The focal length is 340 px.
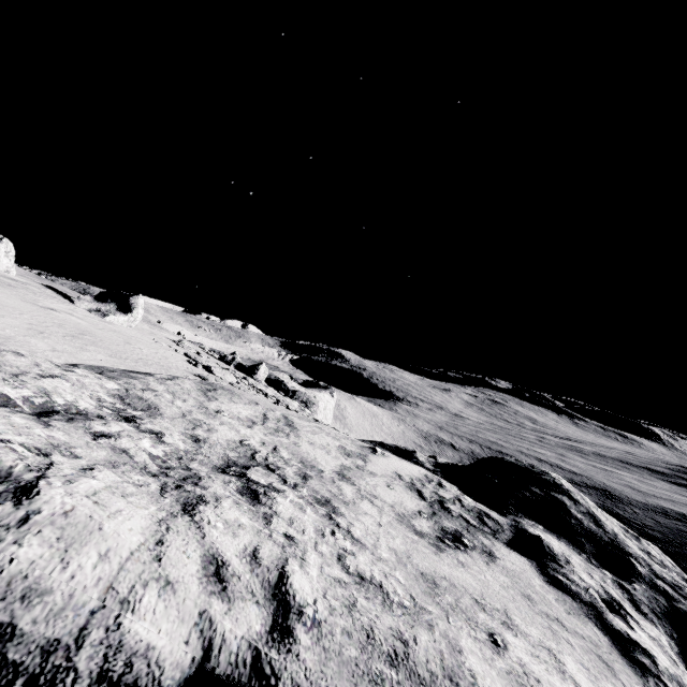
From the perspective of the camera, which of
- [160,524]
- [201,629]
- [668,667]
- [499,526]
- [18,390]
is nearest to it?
[201,629]

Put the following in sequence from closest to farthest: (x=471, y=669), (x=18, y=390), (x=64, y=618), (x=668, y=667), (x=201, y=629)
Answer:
(x=64, y=618) < (x=201, y=629) < (x=471, y=669) < (x=18, y=390) < (x=668, y=667)

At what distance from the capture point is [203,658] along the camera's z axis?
303cm

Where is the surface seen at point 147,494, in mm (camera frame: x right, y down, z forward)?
(-2379, 1832, 4172)

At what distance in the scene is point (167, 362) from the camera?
699 inches

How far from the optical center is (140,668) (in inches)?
110

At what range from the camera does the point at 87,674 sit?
2633 mm

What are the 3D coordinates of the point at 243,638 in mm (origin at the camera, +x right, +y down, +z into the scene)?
(-958, 2813, 3279)

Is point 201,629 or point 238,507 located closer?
point 201,629

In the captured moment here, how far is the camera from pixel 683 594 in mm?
9156

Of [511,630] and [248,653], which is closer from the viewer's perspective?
[248,653]

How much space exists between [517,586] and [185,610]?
6.73 meters

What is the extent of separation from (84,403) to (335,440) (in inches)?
281

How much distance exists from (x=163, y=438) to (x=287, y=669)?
4.42 metres

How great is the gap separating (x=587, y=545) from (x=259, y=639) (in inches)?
420

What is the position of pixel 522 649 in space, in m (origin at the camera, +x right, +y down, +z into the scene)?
(2.63, 4.52, 5.06)

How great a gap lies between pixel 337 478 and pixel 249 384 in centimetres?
2245

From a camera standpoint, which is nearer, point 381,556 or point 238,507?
point 238,507

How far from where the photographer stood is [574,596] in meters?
7.45

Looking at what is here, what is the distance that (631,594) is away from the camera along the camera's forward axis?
27.7 ft

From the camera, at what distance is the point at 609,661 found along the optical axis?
5926 mm

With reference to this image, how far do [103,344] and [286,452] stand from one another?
401 inches

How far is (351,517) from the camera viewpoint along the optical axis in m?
6.68
